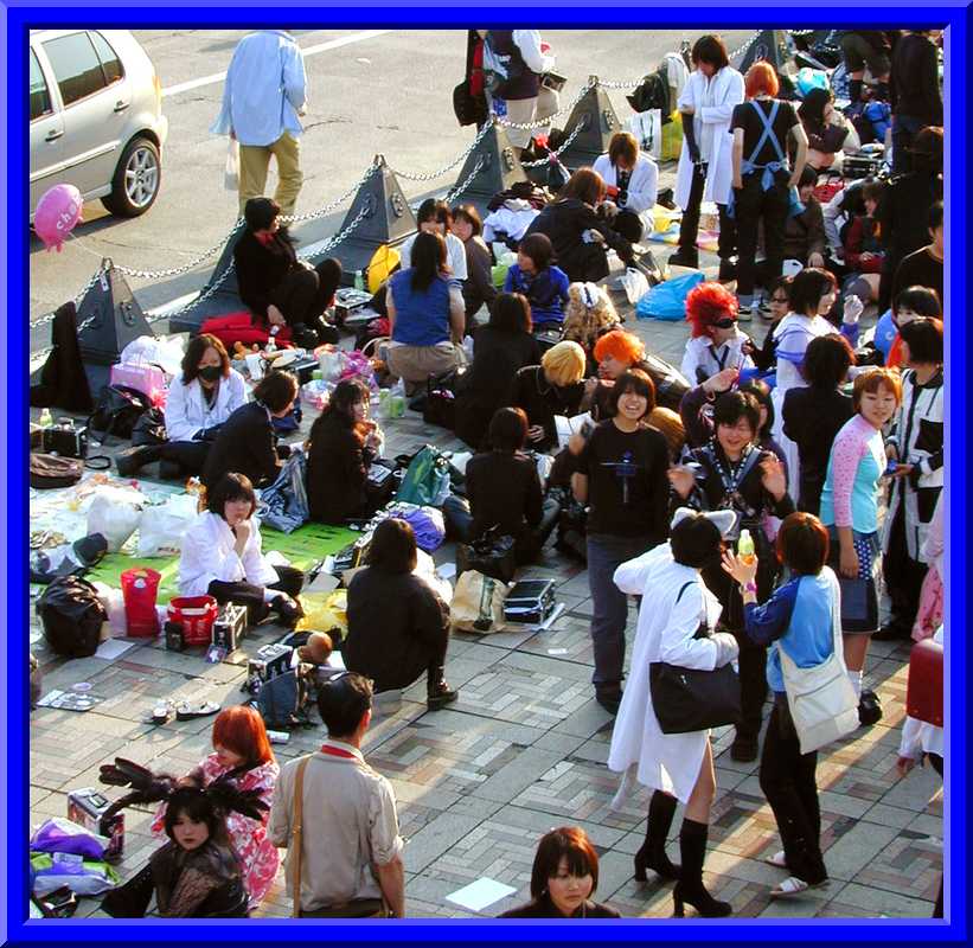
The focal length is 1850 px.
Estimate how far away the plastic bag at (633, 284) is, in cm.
1435.9
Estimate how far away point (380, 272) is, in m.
14.33
